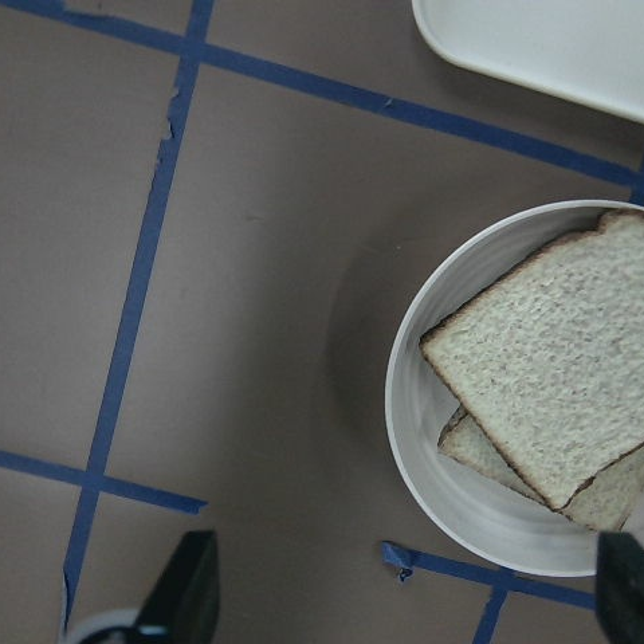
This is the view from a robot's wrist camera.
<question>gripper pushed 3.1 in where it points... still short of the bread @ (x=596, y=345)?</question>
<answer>Yes</answer>
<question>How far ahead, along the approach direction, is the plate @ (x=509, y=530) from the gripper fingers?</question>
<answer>Estimated 16.6 cm.</answer>
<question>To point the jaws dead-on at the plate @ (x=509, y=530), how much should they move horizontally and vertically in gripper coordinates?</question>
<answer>Move the gripper 7.1 cm right and 7.1 cm down.</answer>
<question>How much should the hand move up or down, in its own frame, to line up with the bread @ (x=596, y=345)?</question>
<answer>Go 3.2 cm up.</answer>
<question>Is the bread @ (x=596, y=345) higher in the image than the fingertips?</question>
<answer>Yes.</answer>
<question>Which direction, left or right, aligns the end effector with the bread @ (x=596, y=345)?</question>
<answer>Confirmed: right.</answer>
